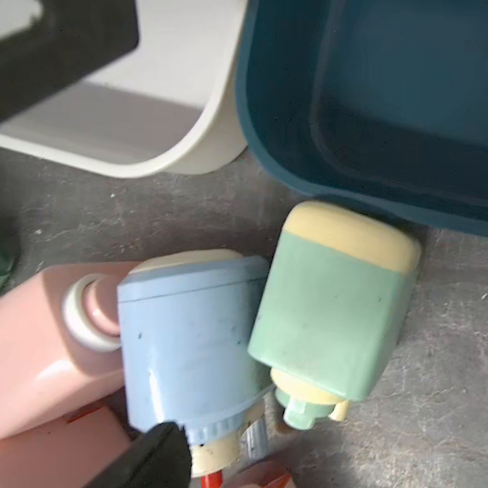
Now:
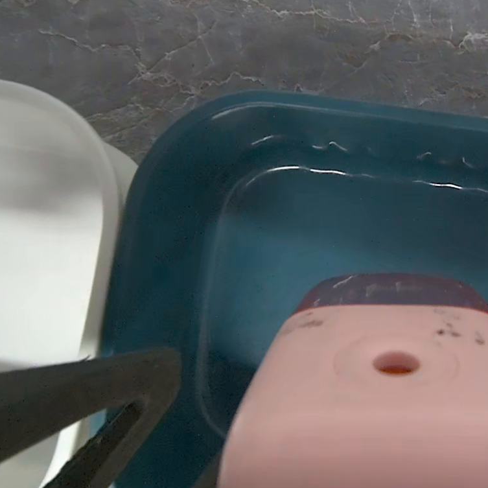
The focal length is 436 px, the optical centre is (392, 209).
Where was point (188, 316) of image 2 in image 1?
[309, 60]
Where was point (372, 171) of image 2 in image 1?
out of view
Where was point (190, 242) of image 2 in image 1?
out of view
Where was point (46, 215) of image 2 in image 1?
out of view
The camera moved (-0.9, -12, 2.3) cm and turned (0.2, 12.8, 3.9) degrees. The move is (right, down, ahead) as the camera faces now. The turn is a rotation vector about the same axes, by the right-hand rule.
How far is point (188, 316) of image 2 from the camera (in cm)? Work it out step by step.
Same point in image 1: (309, 60)
Lens distortion: small, but non-square pixels can throw off triangulation
Depth by eye: about 20.7 cm
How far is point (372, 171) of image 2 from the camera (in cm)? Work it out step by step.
Same point in image 1: out of view, so can't triangulate
Depth by eye: about 22.5 cm
